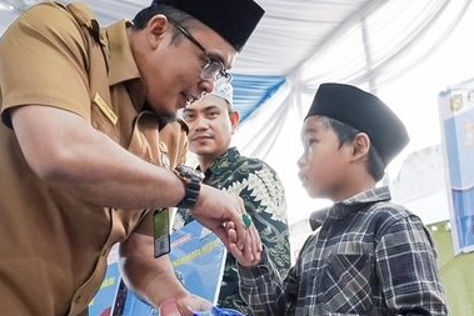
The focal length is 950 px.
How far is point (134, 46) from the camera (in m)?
1.67
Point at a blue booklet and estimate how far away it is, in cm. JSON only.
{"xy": [191, 274], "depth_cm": 207.3}
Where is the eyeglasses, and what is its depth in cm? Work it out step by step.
Location: (211, 63)
Edge pixels: (173, 20), (224, 84)
Size in the image = √((224 - 173)² + (84 - 20)²) = 82 px
Physical size ≈ 14.8 cm
Depth = focal length · physical size / size in the image = 950 · 14.8 / 82 = 171.5 cm
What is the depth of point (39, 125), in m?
1.37
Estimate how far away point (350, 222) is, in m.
1.85
